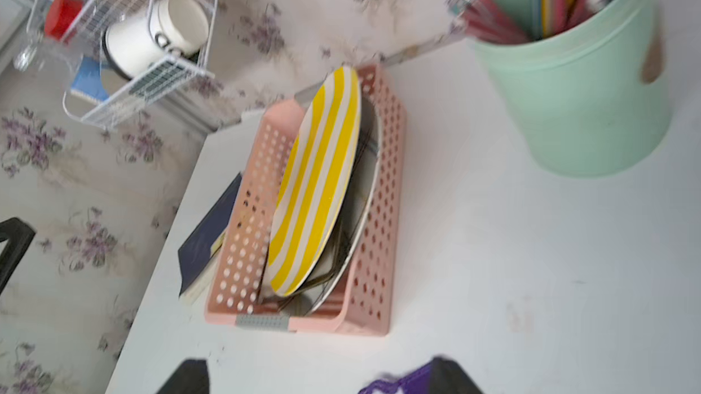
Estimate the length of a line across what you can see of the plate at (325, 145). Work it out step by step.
Physical size ≈ 24.0 cm
Opposite edges: (282, 295), (348, 67)
Apparent size = √((348 − 282)² + (295 − 67)²) = 237 px
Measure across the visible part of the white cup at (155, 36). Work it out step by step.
Physical size ≈ 13.6 cm
Opposite edges: (108, 61), (205, 12)
Apparent size = √((205 − 108)² + (61 − 12)²) = 109 px
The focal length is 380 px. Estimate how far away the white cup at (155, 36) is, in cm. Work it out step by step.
Distance from the camera = focal length × physical size ÷ apparent size = 380 × 13.6 ÷ 109 = 47.4 cm
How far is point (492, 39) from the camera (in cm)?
25.7
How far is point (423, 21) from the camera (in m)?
0.545
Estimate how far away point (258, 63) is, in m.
0.710
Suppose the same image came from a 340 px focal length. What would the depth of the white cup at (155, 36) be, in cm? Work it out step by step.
Distance from the camera = focal length × physical size ÷ apparent size = 340 × 13.6 ÷ 109 = 42.4 cm
